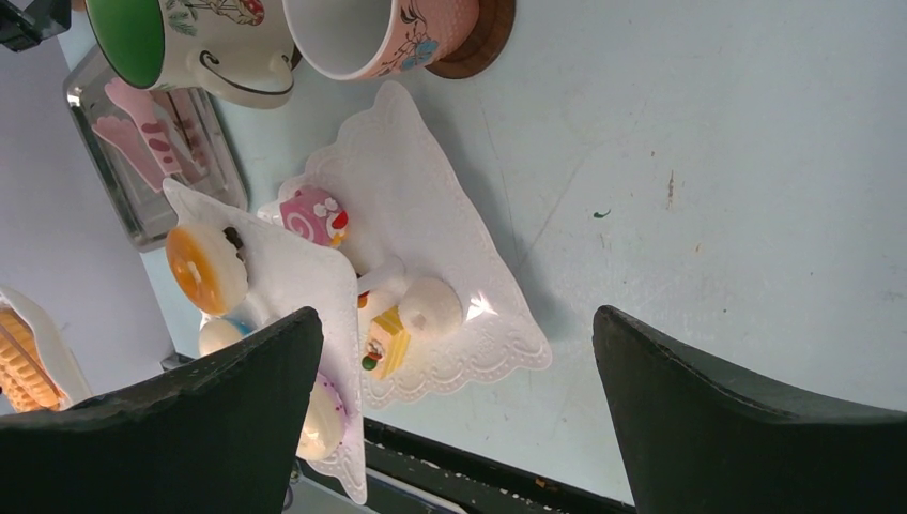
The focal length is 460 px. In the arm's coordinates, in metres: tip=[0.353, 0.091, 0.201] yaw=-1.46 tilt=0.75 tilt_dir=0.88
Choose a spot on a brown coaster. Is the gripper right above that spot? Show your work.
Brown coaster: at (477, 53)
Spot straight below the gripper: (619, 191)
Offset right in the picture ≈ -0.100 m
Offset up in the picture ≈ 0.087 m
Picture right, in the arm's axes = (cos(yaw), sin(yaw)) = (cos(-1.46), sin(-1.46)) = (0.111, -0.994)
Picture up, in the arm's axes = (-sin(yaw), cos(yaw)) = (0.994, 0.111)
Move = offset right × picture right + offset up × picture up = -0.100 × (0.111, -0.994) + 0.087 × (0.994, 0.111) = (0.075, 0.109) m
Target = tip + move = (0.353, 0.091) + (0.075, 0.109) = (0.428, 0.200) m
Distance to move = √(0.075² + 0.109²) = 0.132 m
Lined up (within 0.02 m)? 0.132 ≥ 0.02, so no
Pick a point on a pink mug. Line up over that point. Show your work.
Pink mug: at (364, 38)
Spot straight below the gripper: (619, 191)
Offset right in the picture ≈ -0.145 m
Offset up in the picture ≈ 0.095 m
Picture right, in the arm's axes = (cos(yaw), sin(yaw)) = (cos(-1.46), sin(-1.46)) = (0.111, -0.994)
Picture up, in the arm's axes = (-sin(yaw), cos(yaw)) = (0.994, 0.111)
Move = offset right × picture right + offset up × picture up = -0.145 × (0.111, -0.994) + 0.095 × (0.994, 0.111) = (0.078, 0.155) m
Target = tip + move = (0.353, 0.091) + (0.078, 0.155) = (0.431, 0.246) m
Distance to move = √(0.078² + 0.155²) = 0.174 m
Lined up before the move (within 0.02 m)? 0.174 ≥ 0.02, so no
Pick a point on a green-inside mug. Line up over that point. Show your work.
Green-inside mug: at (212, 45)
Spot straight below the gripper: (619, 191)
Offset right in the picture ≈ -0.270 m
Offset up in the picture ≈ 0.096 m
Picture right, in the arm's axes = (cos(yaw), sin(yaw)) = (cos(-1.46), sin(-1.46)) = (0.111, -0.994)
Picture up, in the arm's axes = (-sin(yaw), cos(yaw)) = (0.994, 0.111)
Move = offset right × picture right + offset up × picture up = -0.270 × (0.111, -0.994) + 0.096 × (0.994, 0.111) = (0.065, 0.279) m
Target = tip + move = (0.353, 0.091) + (0.065, 0.279) = (0.418, 0.370) m
Distance to move = √(0.065² + 0.279²) = 0.286 m
Lined up before the move (within 0.02 m)? 0.286 ≥ 0.02, so no
